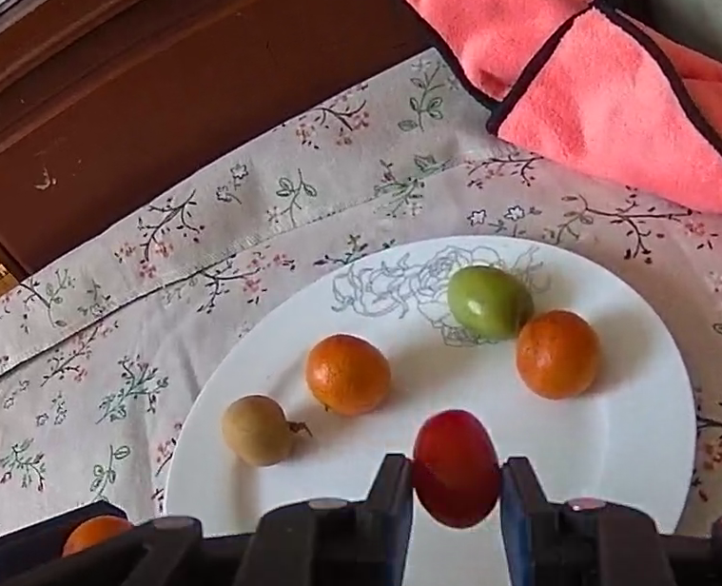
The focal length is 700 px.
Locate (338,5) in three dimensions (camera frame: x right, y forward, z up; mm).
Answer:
(-16, 371, 159)

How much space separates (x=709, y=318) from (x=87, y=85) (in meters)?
0.344

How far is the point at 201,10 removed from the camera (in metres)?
0.359

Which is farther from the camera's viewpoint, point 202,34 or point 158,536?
point 202,34

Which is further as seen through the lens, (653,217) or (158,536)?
(653,217)

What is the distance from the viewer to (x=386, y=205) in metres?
0.379

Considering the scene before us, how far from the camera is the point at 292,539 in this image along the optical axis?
0.088 m

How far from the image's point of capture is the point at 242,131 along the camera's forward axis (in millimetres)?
410

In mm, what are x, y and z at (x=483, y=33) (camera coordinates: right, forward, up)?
(63, 356, 138)

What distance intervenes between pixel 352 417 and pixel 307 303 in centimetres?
6.6

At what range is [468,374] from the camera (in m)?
0.275

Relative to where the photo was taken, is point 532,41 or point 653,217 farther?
point 532,41

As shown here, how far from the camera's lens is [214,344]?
353 mm

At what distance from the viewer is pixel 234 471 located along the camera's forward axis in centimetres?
28.0

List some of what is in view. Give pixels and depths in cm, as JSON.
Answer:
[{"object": "red fruit", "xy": [458, 471], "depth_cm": 13.4}]

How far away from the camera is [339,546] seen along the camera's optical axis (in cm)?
9.8

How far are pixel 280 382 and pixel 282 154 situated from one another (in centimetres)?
14.3

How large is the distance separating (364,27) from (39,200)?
0.228m
